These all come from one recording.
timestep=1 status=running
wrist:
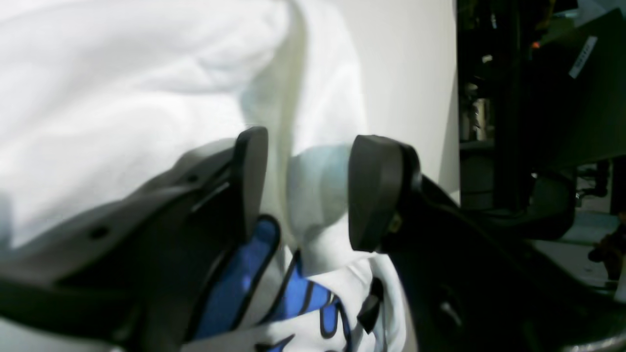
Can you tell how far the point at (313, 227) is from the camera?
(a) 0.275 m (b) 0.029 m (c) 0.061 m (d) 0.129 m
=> d
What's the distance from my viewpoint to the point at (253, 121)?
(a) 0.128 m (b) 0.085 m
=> a
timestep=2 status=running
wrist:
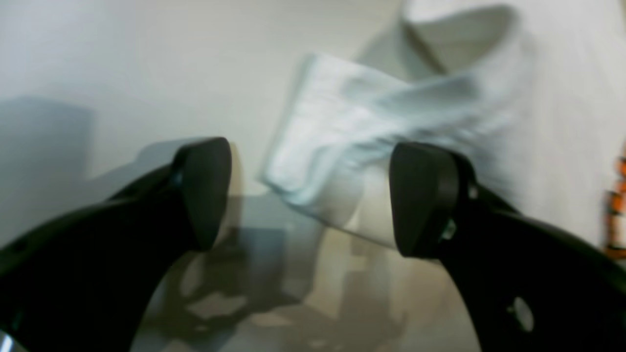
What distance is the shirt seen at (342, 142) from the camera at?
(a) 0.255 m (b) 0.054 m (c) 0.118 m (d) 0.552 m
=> c
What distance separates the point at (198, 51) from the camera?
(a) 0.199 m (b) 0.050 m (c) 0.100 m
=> c
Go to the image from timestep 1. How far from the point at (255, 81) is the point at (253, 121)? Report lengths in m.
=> 0.019 m.
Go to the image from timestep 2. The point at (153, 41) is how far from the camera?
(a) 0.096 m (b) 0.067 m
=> a
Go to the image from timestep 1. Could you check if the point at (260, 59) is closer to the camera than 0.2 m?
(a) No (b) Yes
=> b
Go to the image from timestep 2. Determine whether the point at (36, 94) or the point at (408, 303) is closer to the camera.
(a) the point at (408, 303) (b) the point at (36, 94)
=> b
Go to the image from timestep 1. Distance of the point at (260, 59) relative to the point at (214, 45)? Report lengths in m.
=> 0.022 m.
